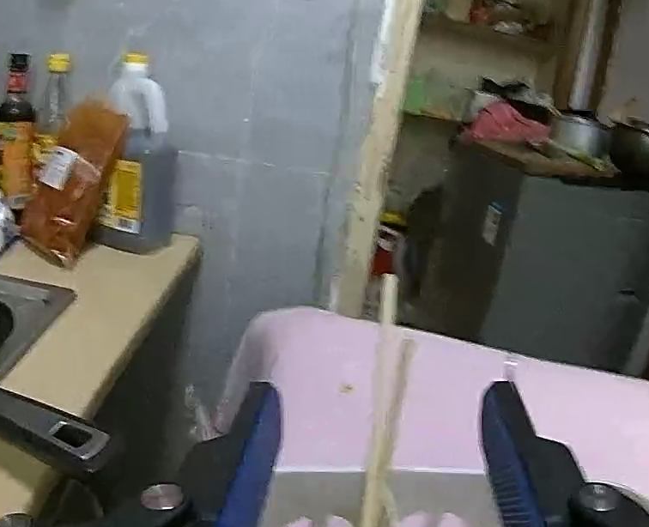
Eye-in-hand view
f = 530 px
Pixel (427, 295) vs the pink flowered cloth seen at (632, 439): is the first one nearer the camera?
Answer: no
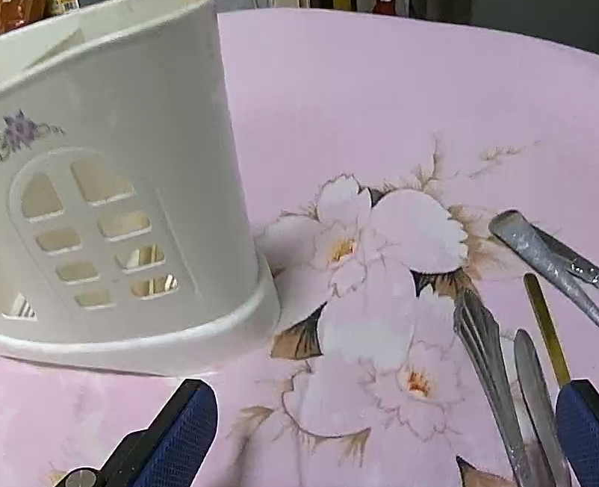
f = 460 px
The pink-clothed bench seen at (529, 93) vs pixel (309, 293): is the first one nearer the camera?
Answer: no
